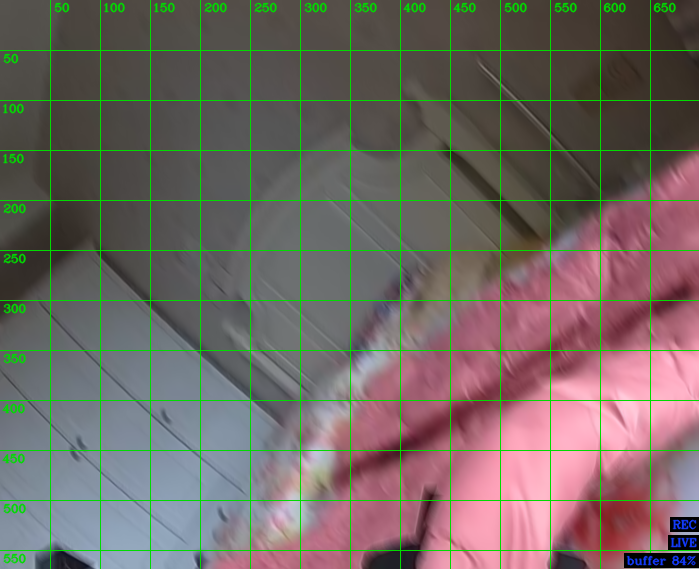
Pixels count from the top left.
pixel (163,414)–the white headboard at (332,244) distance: 1.37 metres.
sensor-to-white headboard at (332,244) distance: 1.90 metres.
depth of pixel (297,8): 1.47 metres.
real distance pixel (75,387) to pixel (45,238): 1.00 metres.
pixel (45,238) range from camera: 2.78 metres.
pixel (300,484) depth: 0.81 metres.
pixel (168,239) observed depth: 2.45 metres.
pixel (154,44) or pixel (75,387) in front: Pixel (154,44).
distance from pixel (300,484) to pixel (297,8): 1.35 metres.
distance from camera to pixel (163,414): 2.56 metres.
